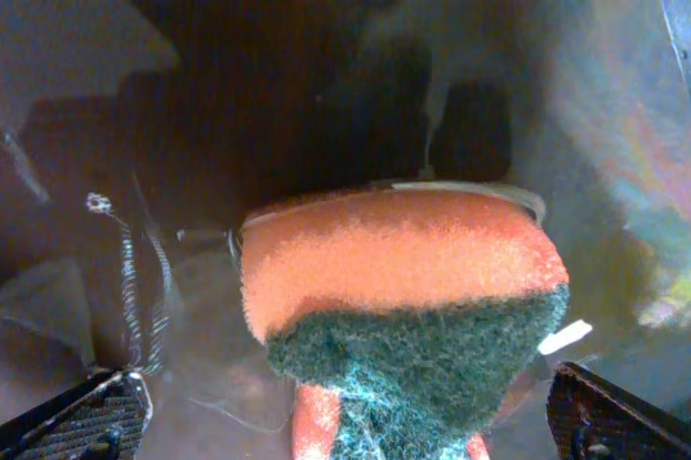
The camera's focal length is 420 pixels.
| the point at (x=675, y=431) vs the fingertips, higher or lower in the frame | lower |
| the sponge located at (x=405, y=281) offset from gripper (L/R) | 1.0 cm right |
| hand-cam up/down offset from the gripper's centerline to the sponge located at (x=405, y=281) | 3.7 cm up |
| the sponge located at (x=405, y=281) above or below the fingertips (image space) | above |
